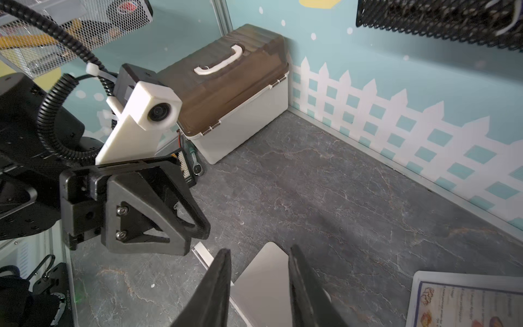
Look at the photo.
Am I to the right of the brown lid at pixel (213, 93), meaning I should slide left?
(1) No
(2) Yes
2
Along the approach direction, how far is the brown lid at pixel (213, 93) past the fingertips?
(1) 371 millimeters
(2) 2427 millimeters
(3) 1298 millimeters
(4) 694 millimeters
1
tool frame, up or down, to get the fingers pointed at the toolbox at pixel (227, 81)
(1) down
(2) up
2
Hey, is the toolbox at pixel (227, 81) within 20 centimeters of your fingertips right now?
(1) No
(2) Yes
1
